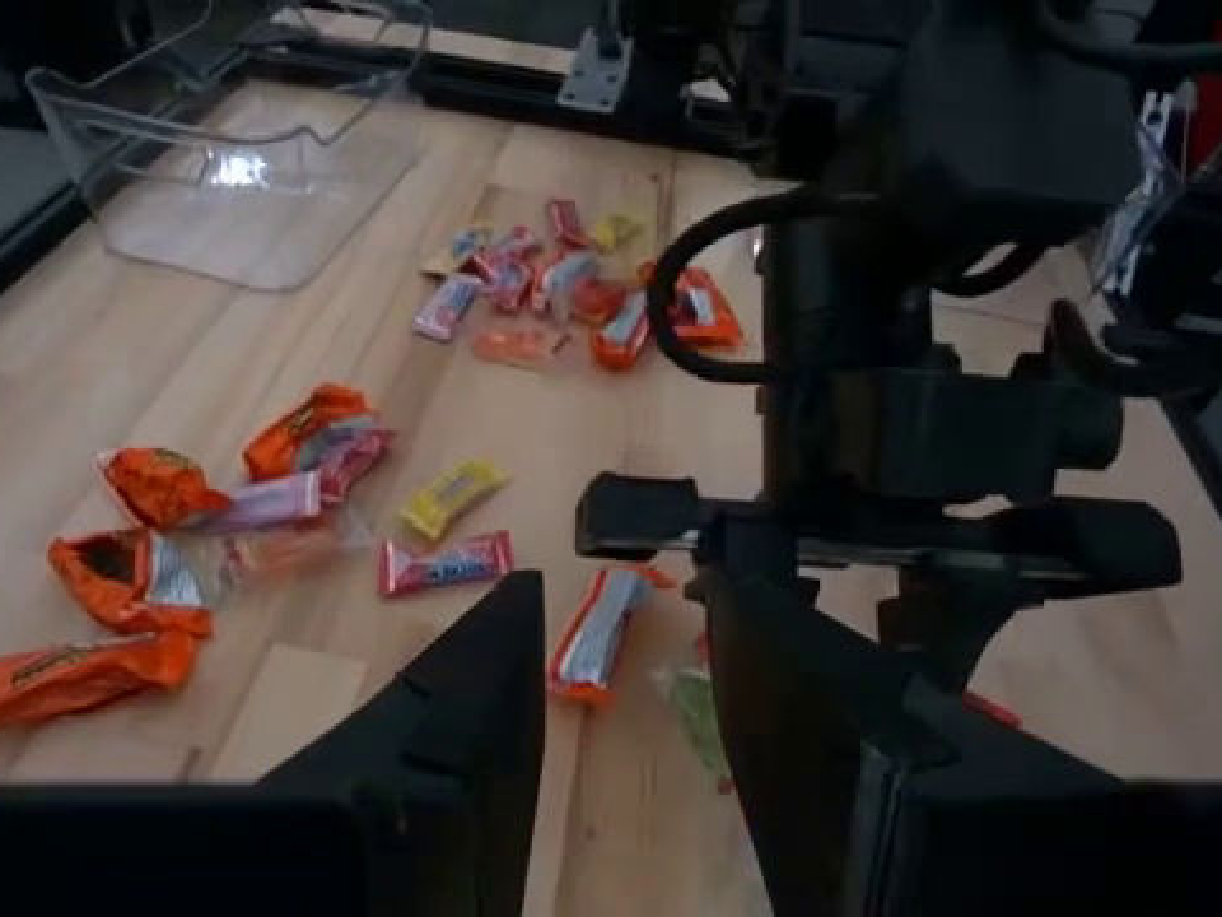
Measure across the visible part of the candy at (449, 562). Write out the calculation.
Physical span ~ 5.9 cm
Edges: (381, 569), (510, 557)
Apparent span = sqrt((510 - 381)**2 + (569 - 557)**2) = 130 px
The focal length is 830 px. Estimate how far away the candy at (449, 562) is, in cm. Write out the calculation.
Depth = focal length * physical span / apparent span = 830 * 5.9 / 130 = 37.7 cm
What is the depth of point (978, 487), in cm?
21.3
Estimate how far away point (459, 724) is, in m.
0.07
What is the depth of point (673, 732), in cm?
33.9
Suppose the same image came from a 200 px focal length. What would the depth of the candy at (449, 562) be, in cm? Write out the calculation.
Depth = focal length * physical span / apparent span = 200 * 5.9 / 130 = 9.1 cm
